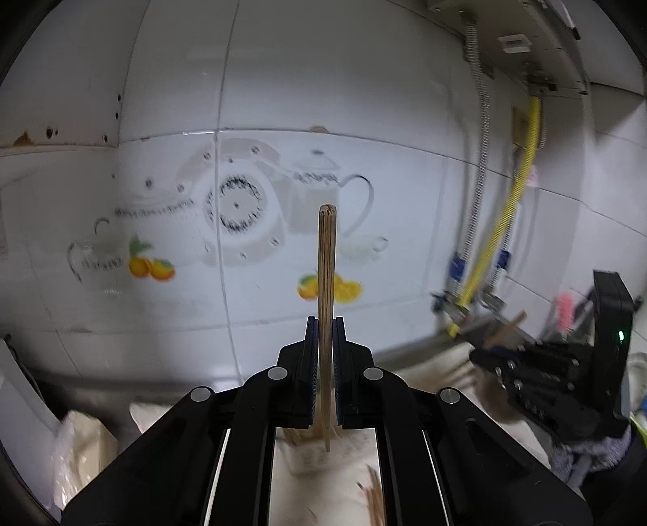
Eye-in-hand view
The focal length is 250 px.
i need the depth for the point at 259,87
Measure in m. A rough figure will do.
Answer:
0.22m
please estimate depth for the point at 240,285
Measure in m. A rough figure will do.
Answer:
0.30m
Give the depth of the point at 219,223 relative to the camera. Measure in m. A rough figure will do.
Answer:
0.27m
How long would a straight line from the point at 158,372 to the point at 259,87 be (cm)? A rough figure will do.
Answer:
43cm
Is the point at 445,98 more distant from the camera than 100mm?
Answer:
yes
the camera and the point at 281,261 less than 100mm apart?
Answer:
no
